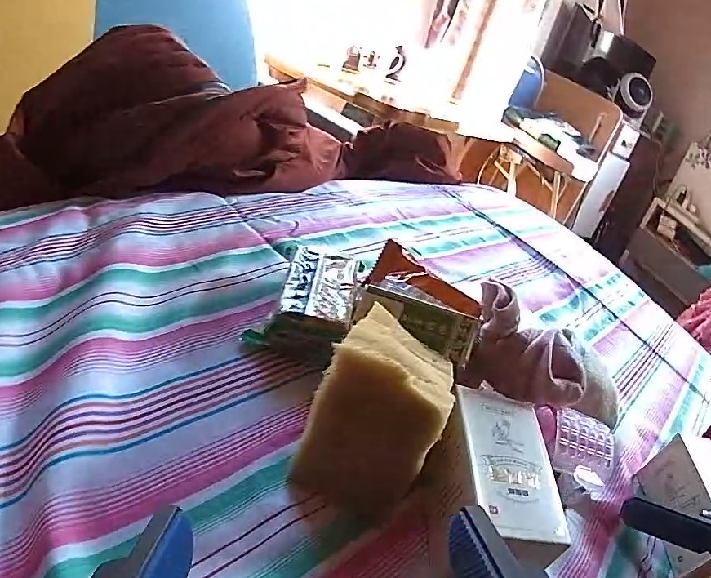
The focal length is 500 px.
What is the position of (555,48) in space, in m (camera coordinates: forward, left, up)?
(2.150, -0.986, 1.224)

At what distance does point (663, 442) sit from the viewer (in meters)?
0.374

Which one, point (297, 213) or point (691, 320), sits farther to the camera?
point (691, 320)

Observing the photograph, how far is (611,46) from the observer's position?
223.6cm

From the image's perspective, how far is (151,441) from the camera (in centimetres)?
23.1

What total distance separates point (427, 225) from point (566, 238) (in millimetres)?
301

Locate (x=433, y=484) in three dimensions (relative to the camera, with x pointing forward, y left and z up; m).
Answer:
(0.246, -0.042, -0.101)

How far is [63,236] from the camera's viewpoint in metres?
0.348

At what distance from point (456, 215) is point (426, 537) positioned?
480mm

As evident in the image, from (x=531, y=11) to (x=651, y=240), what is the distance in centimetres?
148.4

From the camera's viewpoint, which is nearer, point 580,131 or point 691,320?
point 691,320

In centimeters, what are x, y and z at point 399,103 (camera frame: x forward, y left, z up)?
(116.6, -11.1, 45.6)

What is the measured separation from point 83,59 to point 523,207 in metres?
0.670

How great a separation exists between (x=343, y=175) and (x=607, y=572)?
1.895ft

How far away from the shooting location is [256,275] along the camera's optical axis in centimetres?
38.8

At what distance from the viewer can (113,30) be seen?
459mm

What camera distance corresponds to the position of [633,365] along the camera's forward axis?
1.576ft

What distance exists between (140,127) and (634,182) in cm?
282.7

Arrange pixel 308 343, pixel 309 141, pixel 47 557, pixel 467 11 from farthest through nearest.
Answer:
pixel 467 11 > pixel 309 141 > pixel 308 343 > pixel 47 557

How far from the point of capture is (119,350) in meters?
0.268

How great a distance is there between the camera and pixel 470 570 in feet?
0.304

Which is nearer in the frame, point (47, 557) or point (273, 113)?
point (47, 557)

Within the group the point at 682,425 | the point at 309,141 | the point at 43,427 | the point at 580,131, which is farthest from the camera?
the point at 580,131
